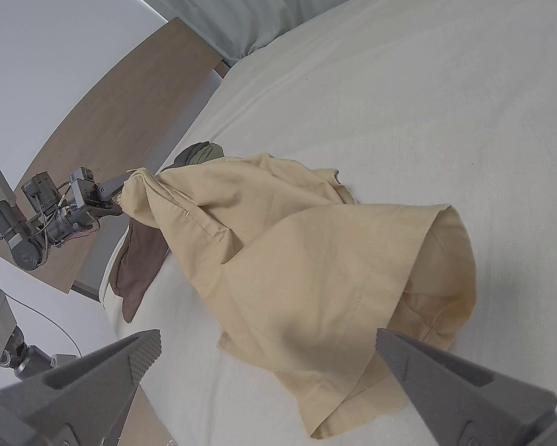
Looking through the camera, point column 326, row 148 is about 333 mm away.
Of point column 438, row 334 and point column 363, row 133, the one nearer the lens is point column 438, row 334.
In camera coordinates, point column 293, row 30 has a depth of 921 mm.
